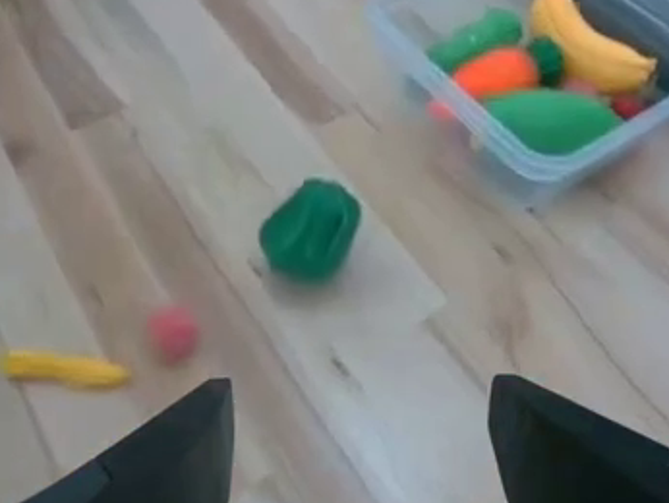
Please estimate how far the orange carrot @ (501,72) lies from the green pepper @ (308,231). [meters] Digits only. 0.170
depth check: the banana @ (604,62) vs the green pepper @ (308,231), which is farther banana
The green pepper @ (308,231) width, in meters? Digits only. 0.054
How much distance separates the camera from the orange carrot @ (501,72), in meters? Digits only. 0.385
